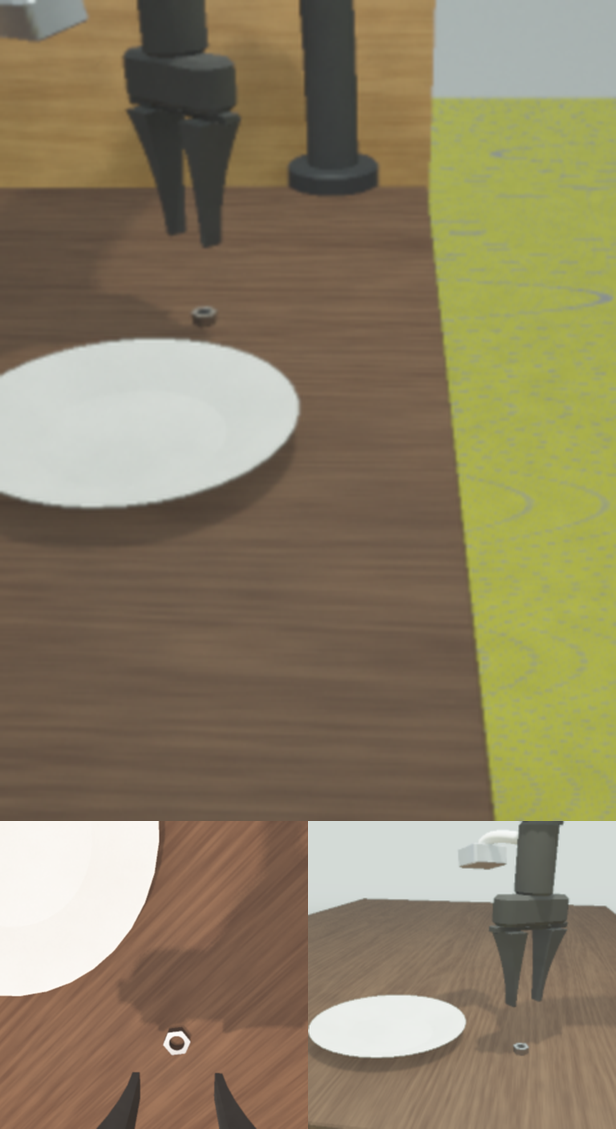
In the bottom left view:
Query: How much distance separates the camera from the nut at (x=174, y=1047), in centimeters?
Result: That's 22.4 cm.
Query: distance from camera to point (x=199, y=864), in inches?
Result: Point (x=199, y=864) sits about 7.9 in away.
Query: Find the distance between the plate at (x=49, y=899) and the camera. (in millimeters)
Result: Depth: 212 mm.
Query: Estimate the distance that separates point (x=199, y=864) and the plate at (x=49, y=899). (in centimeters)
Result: Best guess: 9.8 cm.
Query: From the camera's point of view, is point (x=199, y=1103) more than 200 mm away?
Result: Yes
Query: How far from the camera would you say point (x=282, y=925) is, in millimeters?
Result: Around 203 mm.
